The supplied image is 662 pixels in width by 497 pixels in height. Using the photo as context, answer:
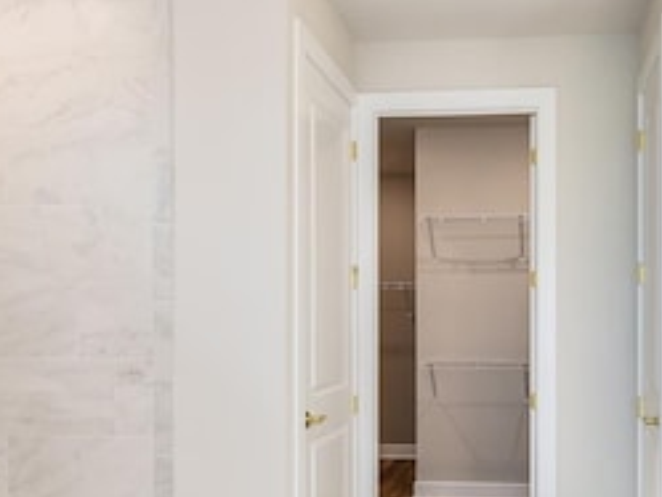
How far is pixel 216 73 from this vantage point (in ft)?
9.63

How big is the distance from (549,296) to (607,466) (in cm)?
88

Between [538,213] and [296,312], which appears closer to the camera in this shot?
[296,312]

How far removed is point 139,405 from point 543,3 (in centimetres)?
237

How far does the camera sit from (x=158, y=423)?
289 centimetres

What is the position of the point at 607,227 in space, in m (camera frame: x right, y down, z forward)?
(1.35, -0.11, 3.40)

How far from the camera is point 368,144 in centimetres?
376

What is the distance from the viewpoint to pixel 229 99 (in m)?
2.91

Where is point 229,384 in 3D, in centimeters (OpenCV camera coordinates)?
(-35, 51, 281)

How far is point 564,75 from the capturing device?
3.54 meters

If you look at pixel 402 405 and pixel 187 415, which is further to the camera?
pixel 402 405

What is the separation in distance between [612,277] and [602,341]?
1.03 feet

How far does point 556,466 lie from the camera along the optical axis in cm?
333

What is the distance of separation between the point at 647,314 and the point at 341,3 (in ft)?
6.31

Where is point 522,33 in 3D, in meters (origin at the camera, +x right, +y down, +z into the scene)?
(0.95, -1.03, 3.56)

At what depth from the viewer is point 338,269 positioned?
3.46 m

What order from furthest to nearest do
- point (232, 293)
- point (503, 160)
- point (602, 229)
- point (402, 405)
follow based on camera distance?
point (402, 405) > point (503, 160) > point (602, 229) > point (232, 293)

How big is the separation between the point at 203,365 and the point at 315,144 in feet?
3.29

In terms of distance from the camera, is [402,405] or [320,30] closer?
[320,30]

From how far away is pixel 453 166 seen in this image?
17.2ft

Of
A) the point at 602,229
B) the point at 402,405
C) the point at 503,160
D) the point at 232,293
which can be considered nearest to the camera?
the point at 232,293

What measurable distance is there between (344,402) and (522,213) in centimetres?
227

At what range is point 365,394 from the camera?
11.9ft
